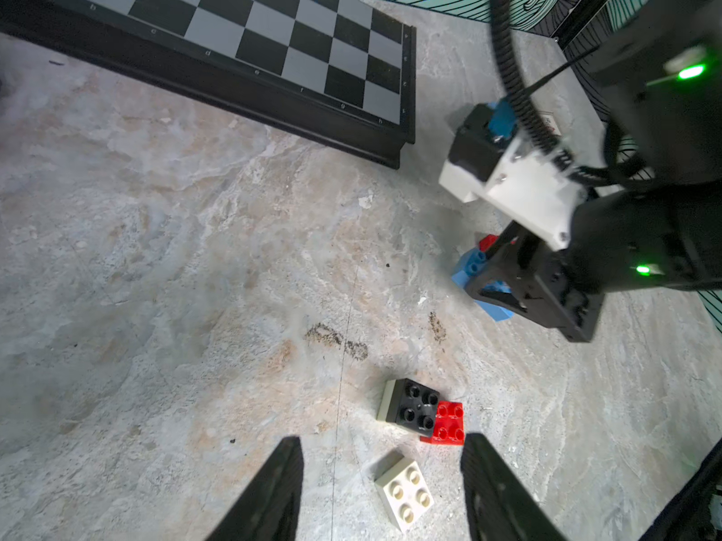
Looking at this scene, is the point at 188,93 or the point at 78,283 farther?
the point at 188,93

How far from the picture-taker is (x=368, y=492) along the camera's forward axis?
9.05 inches

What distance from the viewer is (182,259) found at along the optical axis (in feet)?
0.814

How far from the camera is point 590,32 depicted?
1.994ft

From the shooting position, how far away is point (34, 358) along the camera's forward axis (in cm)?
20.2

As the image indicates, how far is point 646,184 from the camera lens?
0.153 m

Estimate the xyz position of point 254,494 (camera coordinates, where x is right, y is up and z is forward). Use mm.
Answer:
(-24, -48, 71)

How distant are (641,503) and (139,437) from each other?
479 millimetres

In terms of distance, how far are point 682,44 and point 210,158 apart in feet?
1.018

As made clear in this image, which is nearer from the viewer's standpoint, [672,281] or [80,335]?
[672,281]

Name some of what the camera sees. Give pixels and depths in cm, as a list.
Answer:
- black brick (415, 405): 22.5 cm
- red square brick (446, 422): 24.7 cm
- cream square brick (404, 493): 21.6 cm

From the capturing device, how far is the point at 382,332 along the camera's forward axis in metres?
0.279

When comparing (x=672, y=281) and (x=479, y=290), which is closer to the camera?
(x=672, y=281)

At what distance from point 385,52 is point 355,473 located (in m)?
0.403

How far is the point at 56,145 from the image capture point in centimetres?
24.9

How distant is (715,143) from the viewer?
0.366 ft

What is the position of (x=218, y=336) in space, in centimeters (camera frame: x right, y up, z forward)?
(-10.7, -4.7, 23.7)

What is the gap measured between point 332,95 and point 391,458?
1.033ft
